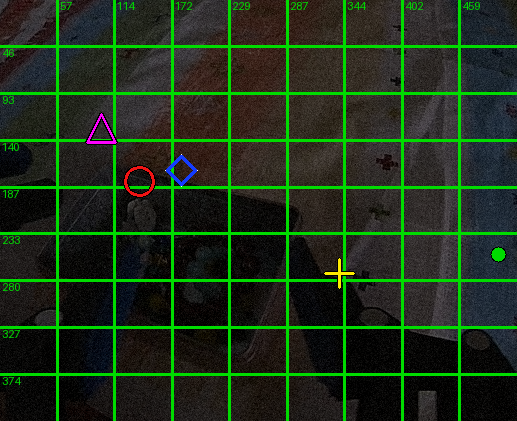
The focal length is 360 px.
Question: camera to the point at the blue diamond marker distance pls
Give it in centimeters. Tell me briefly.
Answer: About 31.6 cm from the camera.

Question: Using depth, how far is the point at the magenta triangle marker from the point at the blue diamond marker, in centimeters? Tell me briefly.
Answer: The distance is about 11.0 cm.

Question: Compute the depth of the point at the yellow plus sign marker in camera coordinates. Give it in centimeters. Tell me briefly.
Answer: About 25.0 cm from the camera.

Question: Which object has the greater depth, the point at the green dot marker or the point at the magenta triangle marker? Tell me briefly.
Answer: It would be the point at the magenta triangle marker.

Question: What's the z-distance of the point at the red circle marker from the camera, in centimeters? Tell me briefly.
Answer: 24.1 cm or so.

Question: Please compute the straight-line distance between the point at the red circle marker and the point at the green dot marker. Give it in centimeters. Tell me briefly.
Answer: My estimate is 28.4 cm.

